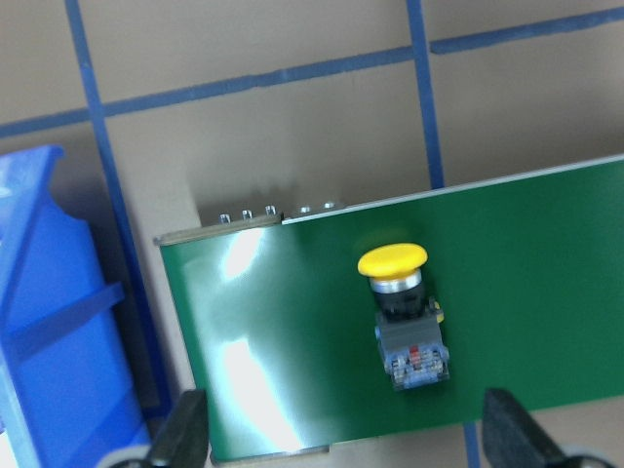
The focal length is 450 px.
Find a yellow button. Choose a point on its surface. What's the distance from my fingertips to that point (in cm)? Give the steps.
Where the fingertips would meet: pixel (349, 398), depth ≈ 16.0 cm
Yellow button: pixel (395, 260), depth ≈ 26.7 cm
Ahead = object depth - fingertip depth = 26.7 - 16.0 = 10.7 cm
Right of the fingertips ≈ 3.5 cm
Down from the fingertips ≈ -4.3 cm
Distance = √(ahead² + right² + down²) = √(10.7² + 3.5² + (-4.3)²) = 12.1 cm
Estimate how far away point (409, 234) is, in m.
0.274
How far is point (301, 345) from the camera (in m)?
0.287
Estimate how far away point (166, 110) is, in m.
0.333
